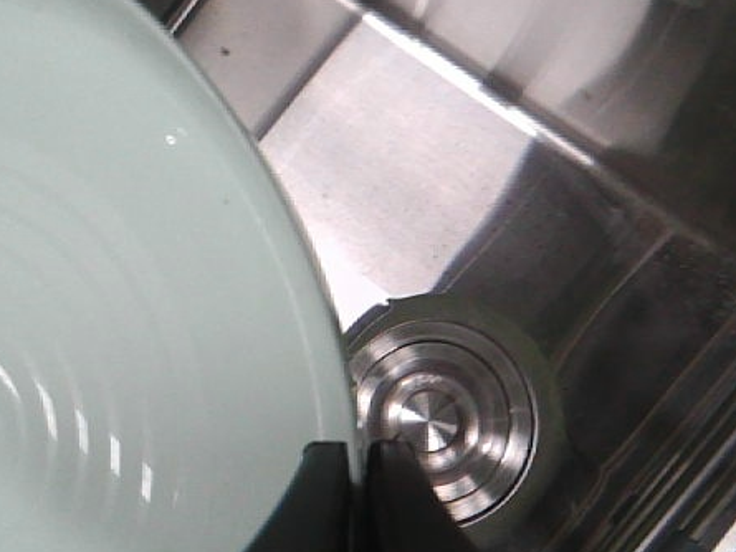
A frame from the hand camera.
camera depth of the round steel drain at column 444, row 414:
44.1 centimeters
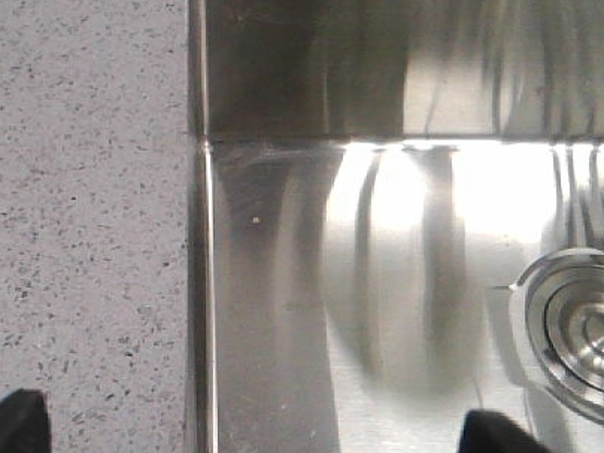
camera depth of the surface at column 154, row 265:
27.9 centimeters
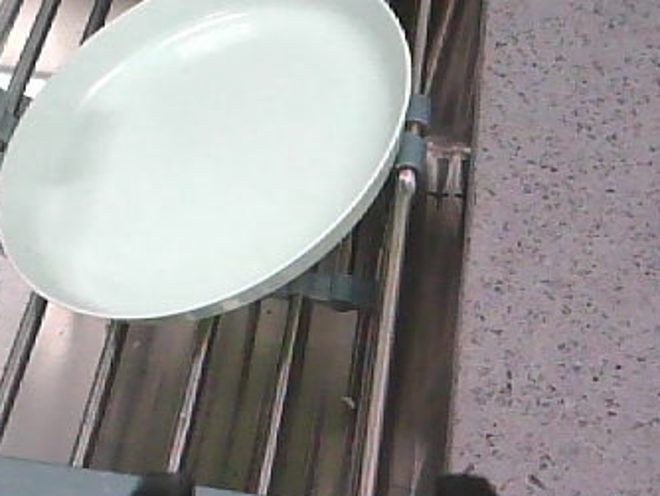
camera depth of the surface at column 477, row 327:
32.2 centimeters
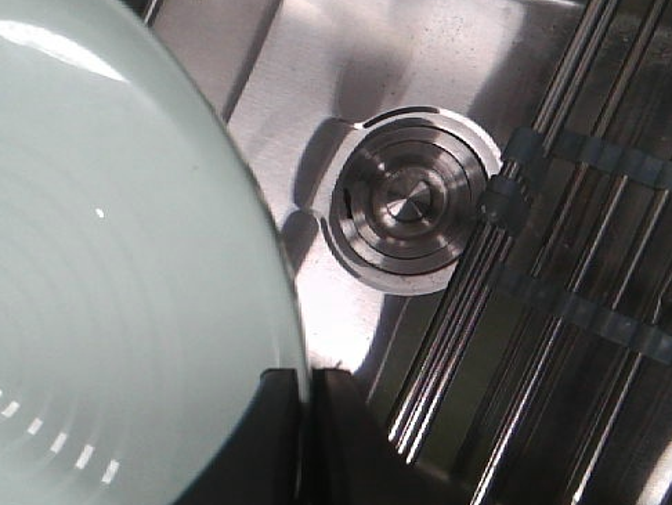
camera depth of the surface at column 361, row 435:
9.1 centimeters
